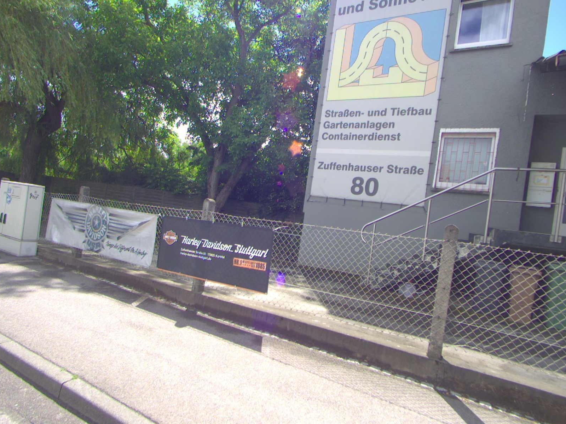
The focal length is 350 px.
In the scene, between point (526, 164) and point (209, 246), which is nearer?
point (209, 246)

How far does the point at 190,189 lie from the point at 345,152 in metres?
10.4

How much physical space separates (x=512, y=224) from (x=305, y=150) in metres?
8.29

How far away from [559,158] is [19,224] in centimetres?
1121

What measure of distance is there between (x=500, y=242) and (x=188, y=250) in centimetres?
540

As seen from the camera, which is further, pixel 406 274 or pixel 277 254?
pixel 406 274

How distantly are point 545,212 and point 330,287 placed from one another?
5.07 meters

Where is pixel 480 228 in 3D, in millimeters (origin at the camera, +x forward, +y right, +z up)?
(7888, 4396, -355)

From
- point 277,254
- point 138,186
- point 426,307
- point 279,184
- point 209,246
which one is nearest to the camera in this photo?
point 277,254

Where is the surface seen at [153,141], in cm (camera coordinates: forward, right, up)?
(2229, -831, 434)

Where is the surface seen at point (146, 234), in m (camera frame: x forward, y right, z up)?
(5.43, -2.15, -0.34)

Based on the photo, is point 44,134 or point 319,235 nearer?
point 319,235

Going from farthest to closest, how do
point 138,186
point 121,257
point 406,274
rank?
point 138,186 > point 406,274 > point 121,257

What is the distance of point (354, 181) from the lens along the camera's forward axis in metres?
9.33

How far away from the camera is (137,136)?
2221 centimetres

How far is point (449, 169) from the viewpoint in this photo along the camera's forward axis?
856 centimetres

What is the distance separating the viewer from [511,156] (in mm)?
7761

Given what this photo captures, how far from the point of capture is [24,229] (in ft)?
21.4

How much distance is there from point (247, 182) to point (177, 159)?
17.2ft

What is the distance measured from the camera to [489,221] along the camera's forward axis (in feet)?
20.7

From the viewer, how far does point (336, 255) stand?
9.40 meters

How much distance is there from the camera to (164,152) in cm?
2305

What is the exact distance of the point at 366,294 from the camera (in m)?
6.78
